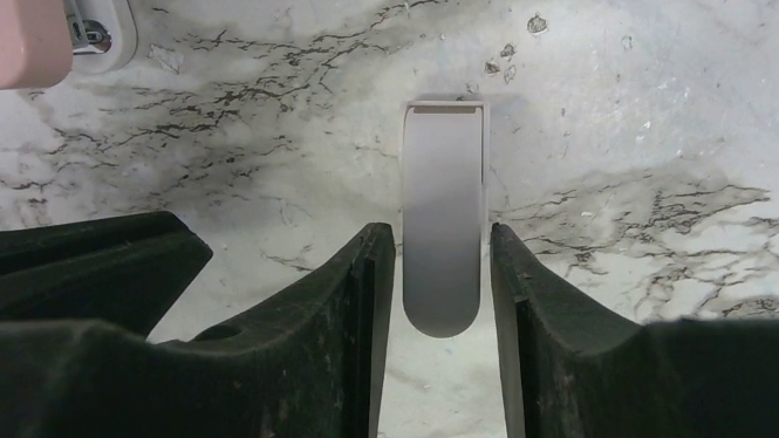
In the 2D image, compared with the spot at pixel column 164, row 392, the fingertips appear higher.
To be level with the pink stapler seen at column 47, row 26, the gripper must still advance 3.2 cm.
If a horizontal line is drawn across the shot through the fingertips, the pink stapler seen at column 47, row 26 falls above it.
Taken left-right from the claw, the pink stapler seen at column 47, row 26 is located 10.2 cm to the left.
